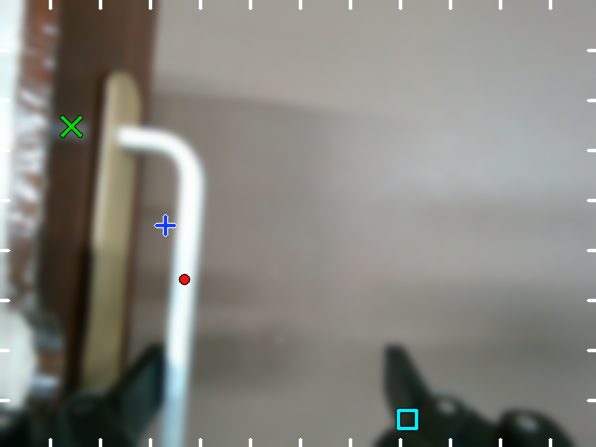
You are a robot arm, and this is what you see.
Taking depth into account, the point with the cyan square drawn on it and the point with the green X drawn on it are 5.6in apart.
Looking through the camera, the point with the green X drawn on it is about 4.4in away.
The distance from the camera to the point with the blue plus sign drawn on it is 11.2in.
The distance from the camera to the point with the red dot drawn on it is 5.2in.
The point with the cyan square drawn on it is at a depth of 4.5in.
